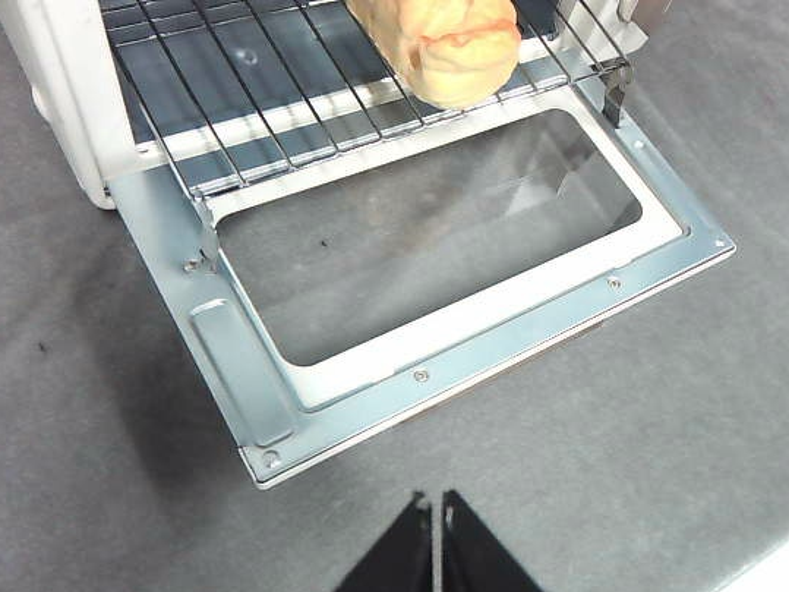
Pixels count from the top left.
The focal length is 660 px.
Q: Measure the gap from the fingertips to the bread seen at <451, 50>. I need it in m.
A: 0.222 metres.
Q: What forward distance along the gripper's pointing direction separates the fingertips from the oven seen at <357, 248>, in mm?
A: 256 millimetres.
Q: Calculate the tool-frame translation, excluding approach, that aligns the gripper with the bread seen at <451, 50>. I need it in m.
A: Right: 0.006 metres and up: 0.093 metres.
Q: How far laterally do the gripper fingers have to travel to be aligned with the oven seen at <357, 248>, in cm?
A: Left: 4.5 centimetres.
